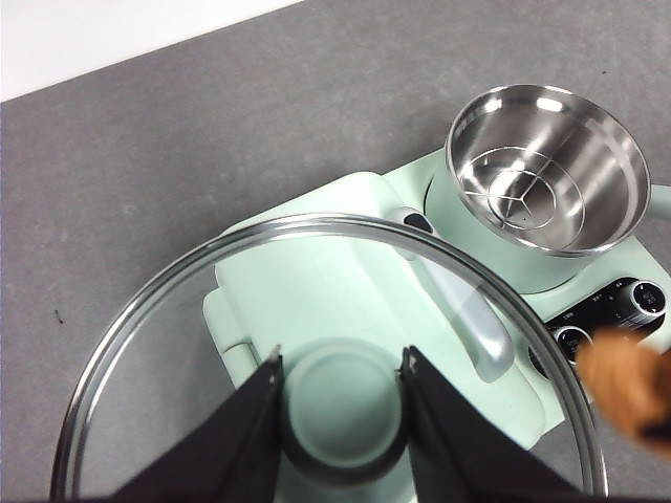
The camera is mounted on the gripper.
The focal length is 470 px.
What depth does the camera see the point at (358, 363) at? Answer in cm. 10.5 cm
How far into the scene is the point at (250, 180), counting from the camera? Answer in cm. 50.8 cm
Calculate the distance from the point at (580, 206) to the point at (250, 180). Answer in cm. 32.1 cm
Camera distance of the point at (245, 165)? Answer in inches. 20.3 in
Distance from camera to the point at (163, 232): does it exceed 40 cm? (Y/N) Y
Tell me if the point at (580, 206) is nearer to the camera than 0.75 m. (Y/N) Y
